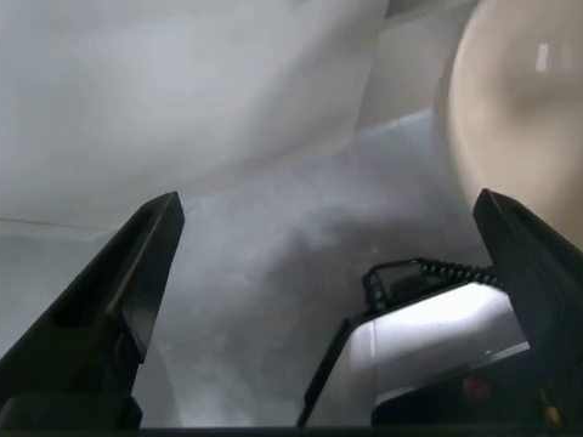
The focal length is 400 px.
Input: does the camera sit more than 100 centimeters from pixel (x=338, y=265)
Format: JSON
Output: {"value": false}
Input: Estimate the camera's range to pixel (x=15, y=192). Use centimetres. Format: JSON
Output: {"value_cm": 34.9}
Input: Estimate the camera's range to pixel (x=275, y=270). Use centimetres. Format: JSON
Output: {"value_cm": 72.5}
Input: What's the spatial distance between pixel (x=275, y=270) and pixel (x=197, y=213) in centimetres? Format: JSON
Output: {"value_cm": 17.7}
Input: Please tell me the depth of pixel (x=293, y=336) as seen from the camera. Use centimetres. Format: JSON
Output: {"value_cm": 72.2}
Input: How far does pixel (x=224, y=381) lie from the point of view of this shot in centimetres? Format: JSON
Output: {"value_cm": 72.8}
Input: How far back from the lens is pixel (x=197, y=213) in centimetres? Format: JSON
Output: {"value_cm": 72.9}
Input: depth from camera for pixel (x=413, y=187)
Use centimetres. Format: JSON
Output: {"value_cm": 71.8}
